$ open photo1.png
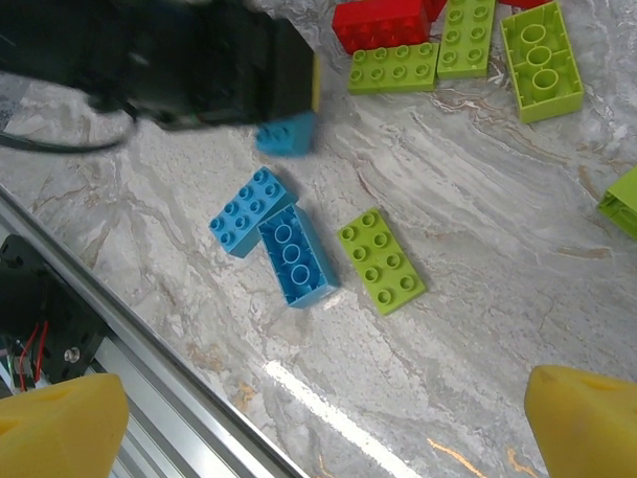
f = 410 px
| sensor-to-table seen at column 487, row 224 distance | 24.3 centimetres |
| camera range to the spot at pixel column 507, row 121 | 25.2 centimetres |
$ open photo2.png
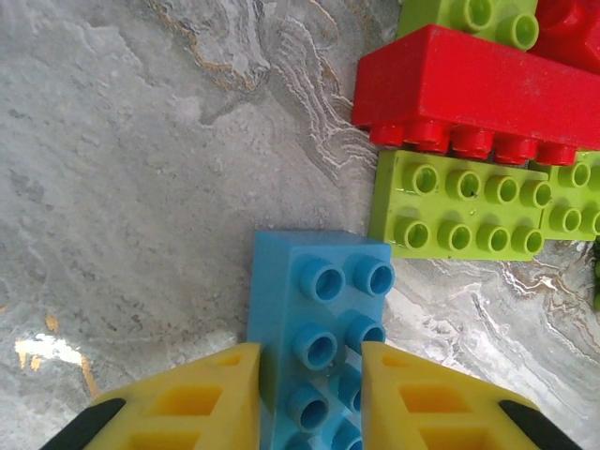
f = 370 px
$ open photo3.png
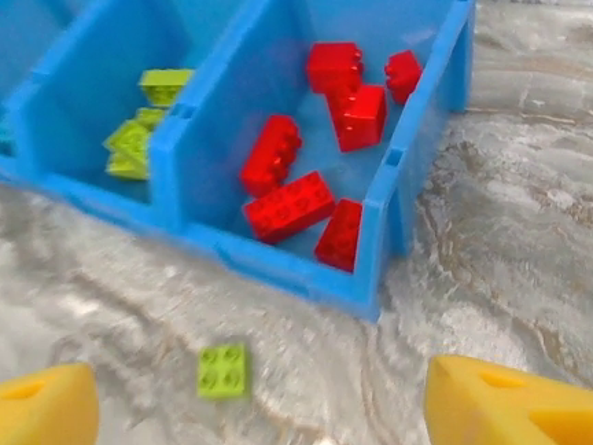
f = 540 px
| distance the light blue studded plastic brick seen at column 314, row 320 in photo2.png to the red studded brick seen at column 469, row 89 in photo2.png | 6.4 centimetres |
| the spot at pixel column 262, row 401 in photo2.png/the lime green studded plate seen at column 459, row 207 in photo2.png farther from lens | the lime green studded plate seen at column 459, row 207 in photo2.png |
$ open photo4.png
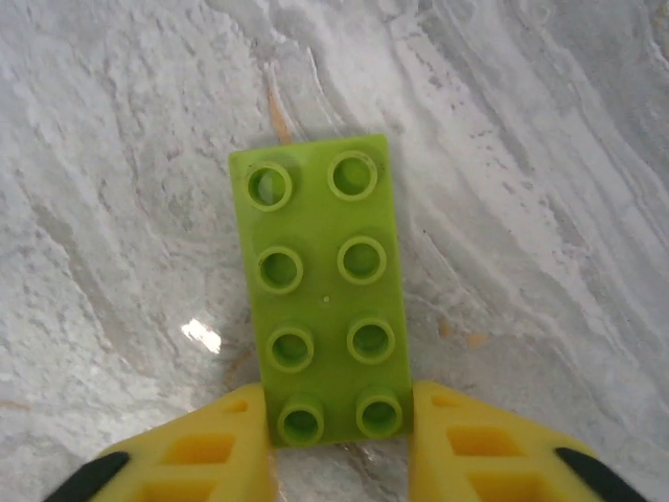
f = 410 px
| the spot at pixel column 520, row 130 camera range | 8.8 centimetres |
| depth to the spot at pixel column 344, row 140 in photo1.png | 30.0 centimetres |
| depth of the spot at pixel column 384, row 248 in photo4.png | 8.2 centimetres |
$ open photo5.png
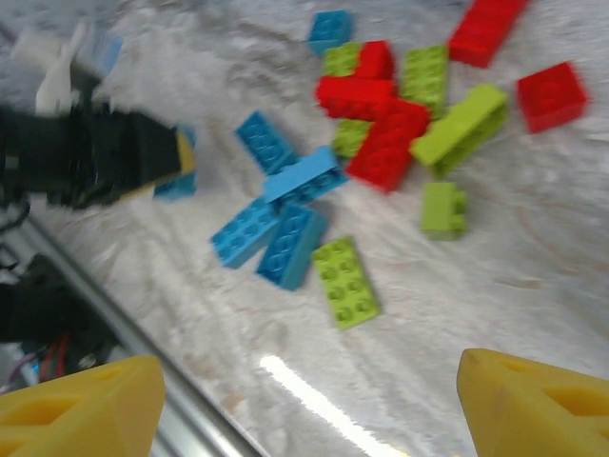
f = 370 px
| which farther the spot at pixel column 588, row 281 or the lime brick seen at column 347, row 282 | the lime brick seen at column 347, row 282 |
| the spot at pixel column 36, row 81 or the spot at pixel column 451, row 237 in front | the spot at pixel column 451, row 237 |
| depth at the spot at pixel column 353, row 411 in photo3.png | 34.7 centimetres |
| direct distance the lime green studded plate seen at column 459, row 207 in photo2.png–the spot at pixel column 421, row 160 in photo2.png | 2.2 centimetres |
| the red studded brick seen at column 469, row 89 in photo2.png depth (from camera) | 8.3 centimetres |
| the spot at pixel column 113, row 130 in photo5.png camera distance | 24.8 centimetres |
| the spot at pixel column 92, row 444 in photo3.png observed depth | 9.4 centimetres |
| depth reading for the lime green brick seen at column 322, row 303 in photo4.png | 8.4 centimetres |
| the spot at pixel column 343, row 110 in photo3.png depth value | 42.7 centimetres |
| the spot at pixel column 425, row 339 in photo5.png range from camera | 24.6 centimetres |
